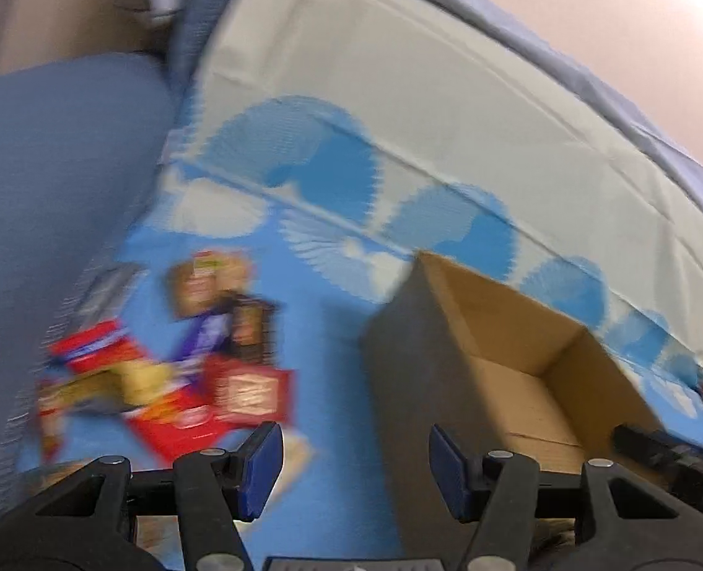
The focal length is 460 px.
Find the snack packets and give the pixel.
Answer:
[173, 379]

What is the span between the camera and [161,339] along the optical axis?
375 millimetres

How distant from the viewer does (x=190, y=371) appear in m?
0.335

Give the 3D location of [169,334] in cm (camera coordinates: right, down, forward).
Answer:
(-16.2, 4.1, 38.6)

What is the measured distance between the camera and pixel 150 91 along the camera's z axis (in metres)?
0.489

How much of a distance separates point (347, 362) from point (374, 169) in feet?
1.107

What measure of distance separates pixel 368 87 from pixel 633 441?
0.596 m

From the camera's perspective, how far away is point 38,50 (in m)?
0.653

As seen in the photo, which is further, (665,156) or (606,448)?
(665,156)

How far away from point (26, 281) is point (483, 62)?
0.713 meters

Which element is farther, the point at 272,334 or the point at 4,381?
the point at 272,334

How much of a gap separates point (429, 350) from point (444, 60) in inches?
20.03

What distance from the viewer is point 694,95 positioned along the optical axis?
848mm

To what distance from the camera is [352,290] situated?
62.2 cm

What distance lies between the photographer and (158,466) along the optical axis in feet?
0.881

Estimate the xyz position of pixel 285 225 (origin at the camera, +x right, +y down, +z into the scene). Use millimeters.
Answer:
(-97, -89, 670)

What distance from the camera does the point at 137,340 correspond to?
360 millimetres

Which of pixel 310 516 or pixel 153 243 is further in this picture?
pixel 153 243

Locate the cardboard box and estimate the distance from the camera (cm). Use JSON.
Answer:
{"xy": [502, 366], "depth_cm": 57.1}
